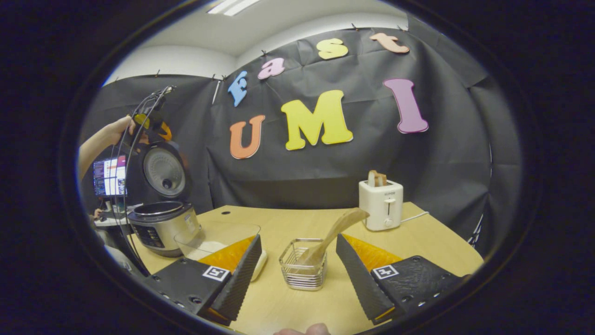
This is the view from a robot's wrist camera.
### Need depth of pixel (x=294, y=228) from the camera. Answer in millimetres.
584

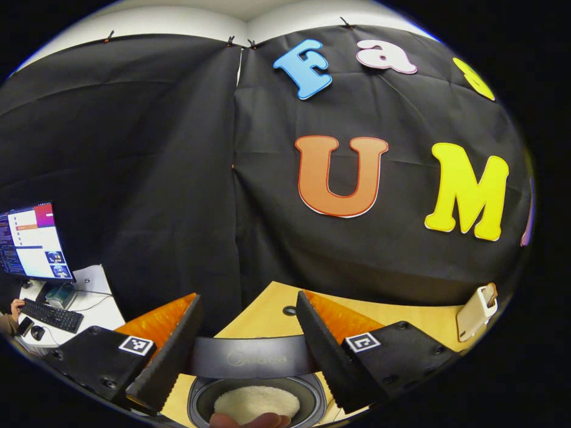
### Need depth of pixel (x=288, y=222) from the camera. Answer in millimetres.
682

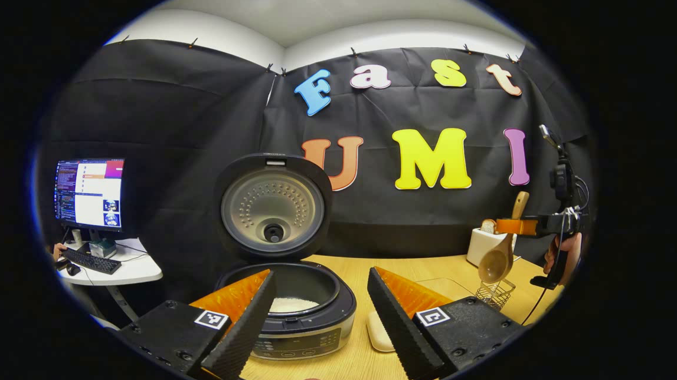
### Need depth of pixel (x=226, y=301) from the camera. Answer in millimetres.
78

